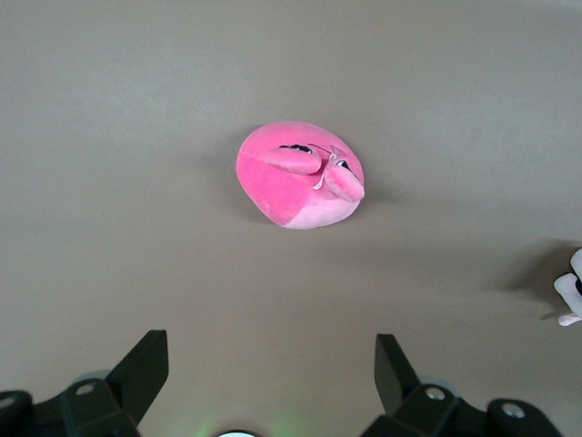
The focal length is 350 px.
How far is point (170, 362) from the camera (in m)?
0.646
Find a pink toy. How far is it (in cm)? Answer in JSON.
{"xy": [300, 176], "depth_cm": 43.0}
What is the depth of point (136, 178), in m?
0.575
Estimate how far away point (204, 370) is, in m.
0.651
